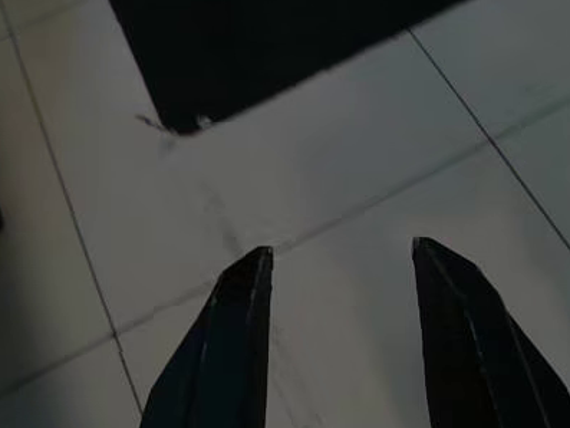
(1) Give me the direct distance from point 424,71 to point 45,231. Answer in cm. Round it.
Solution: 58 cm
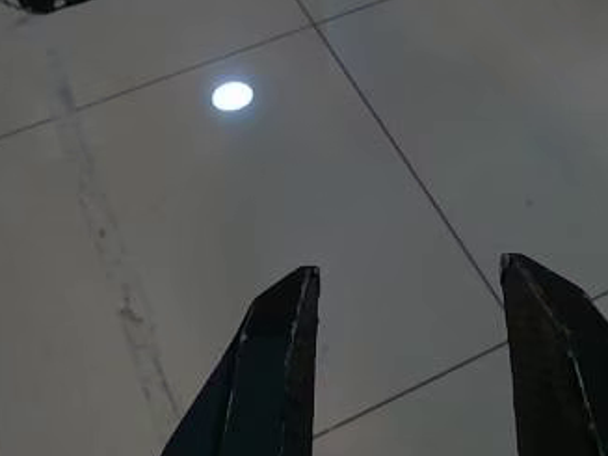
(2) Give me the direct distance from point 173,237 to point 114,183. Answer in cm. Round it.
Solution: 12 cm
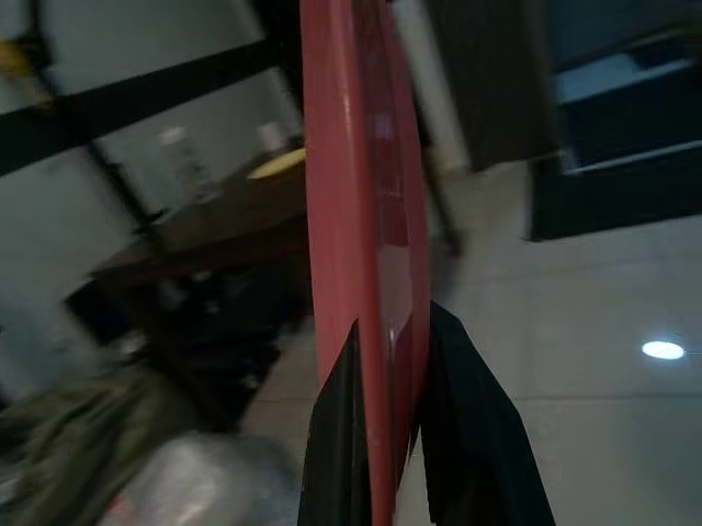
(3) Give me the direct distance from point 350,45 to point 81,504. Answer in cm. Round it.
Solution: 127 cm
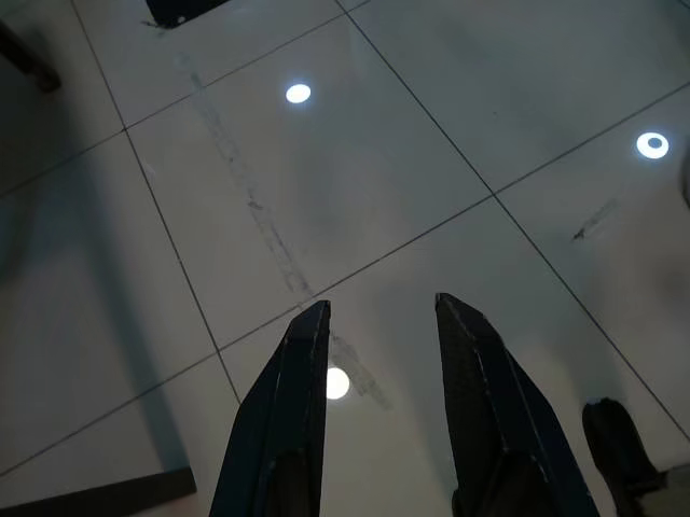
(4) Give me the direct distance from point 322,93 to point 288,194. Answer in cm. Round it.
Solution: 24 cm
